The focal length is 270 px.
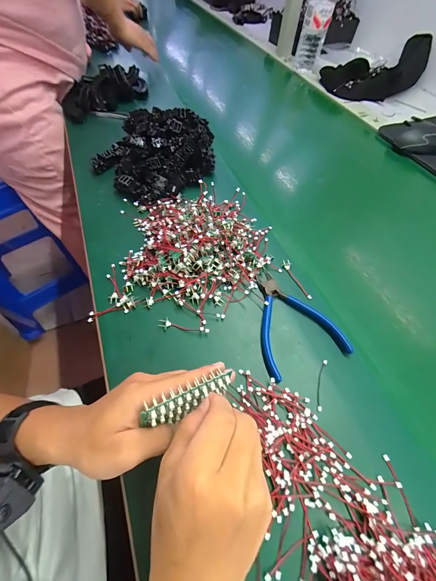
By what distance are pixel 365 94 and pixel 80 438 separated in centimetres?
99.5

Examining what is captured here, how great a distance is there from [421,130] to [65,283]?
1113mm

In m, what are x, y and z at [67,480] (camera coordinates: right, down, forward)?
(-0.213, 0.263, 0.382)

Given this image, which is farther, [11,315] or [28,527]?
[11,315]

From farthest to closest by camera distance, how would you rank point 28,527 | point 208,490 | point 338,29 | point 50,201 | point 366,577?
point 338,29
point 50,201
point 28,527
point 366,577
point 208,490

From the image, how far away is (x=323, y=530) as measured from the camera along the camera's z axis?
0.264 m

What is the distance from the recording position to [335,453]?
0.952 feet

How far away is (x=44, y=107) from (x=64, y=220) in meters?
0.298

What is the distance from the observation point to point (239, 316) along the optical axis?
14.57 inches

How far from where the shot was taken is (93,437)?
0.214m

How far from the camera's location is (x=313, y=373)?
13.11 inches

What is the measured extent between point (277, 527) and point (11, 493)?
23.1cm

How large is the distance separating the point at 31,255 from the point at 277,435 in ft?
4.870

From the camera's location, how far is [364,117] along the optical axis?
0.701m

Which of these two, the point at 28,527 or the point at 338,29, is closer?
the point at 28,527

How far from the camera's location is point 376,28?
3.211 ft

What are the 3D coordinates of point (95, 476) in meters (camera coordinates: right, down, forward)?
(-0.097, 0.144, 0.216)

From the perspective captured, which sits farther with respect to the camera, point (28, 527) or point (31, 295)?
point (31, 295)

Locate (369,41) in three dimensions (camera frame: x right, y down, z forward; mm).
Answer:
(571, -953, 1004)

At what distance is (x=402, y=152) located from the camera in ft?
1.960

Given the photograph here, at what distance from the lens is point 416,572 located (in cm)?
24.2

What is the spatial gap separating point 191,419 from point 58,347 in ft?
3.681

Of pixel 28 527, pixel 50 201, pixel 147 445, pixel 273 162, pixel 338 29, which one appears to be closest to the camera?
pixel 147 445
